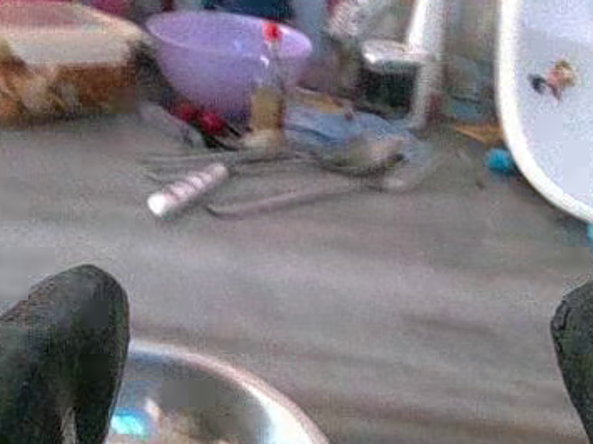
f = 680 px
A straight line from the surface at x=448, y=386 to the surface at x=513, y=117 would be 8.7 inches long.
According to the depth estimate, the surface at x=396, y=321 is 11.9 inches from the camera.
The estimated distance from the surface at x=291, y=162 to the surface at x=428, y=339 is 8.3 inches.
